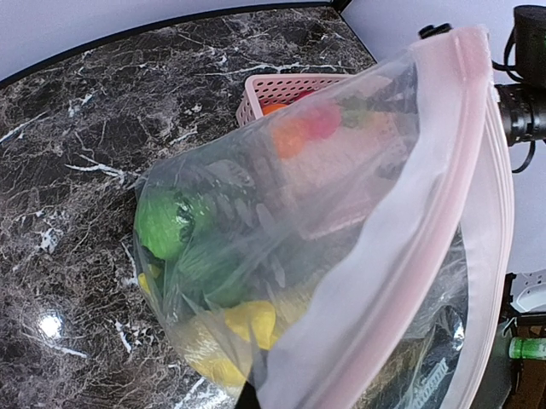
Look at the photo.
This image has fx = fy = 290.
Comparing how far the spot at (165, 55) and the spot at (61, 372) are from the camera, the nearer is the spot at (61, 372).
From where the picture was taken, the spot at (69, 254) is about 28.4 centimetres away.
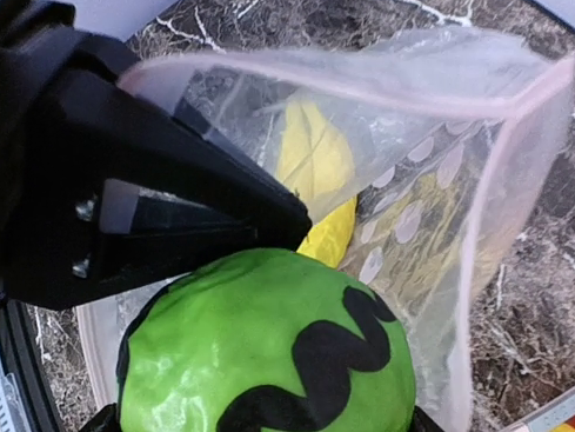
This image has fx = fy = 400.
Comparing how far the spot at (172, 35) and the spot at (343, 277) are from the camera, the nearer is the spot at (343, 277).
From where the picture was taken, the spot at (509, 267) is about 29.0 centimetres away.
